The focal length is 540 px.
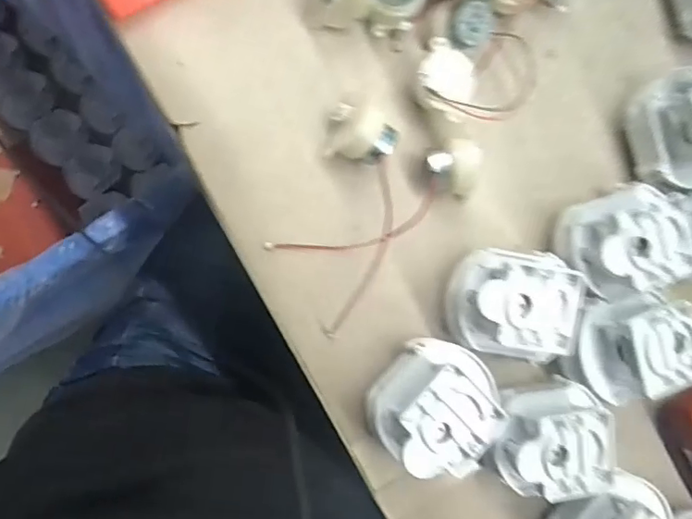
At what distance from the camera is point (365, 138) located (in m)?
0.30

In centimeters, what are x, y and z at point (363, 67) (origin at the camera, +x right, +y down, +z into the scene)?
(0.8, -11.1, 32.0)

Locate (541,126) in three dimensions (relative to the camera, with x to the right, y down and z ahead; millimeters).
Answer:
(115, -79, 343)

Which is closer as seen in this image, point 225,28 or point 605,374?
point 225,28

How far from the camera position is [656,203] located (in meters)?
0.31

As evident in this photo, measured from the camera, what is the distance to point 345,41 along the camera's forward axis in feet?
1.05

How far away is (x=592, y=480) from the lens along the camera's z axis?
0.30 meters

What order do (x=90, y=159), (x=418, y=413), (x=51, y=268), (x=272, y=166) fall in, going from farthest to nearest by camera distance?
(x=90, y=159) → (x=51, y=268) → (x=272, y=166) → (x=418, y=413)

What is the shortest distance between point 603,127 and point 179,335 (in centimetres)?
33.6

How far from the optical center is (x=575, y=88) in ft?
1.14

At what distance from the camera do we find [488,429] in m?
0.29

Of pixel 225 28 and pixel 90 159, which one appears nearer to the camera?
pixel 225 28

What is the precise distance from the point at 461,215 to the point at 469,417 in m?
0.12

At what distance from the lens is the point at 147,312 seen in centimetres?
44.1

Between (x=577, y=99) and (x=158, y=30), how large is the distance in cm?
24.8

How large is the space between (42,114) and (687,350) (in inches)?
27.00

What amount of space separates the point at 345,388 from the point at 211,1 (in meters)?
0.23

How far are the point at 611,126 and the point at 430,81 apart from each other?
0.425 ft

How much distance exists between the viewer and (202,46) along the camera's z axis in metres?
0.29

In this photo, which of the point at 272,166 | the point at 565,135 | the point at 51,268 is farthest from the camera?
the point at 51,268

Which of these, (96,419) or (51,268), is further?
(51,268)

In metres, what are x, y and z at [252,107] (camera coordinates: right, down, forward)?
(-0.054, -0.085, 0.301)

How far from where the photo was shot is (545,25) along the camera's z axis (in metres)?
0.34
